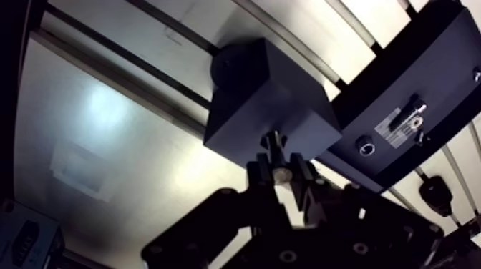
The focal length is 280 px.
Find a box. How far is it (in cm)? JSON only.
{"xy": [22, 239], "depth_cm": 36.3}
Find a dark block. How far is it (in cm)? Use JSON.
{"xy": [265, 93], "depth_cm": 17.2}
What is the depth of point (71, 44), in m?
0.22
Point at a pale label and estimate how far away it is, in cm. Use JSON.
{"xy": [392, 127], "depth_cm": 25.3}
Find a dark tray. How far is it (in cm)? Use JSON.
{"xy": [436, 56], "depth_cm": 20.2}
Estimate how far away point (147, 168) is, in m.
0.31
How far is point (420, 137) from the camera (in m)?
0.26
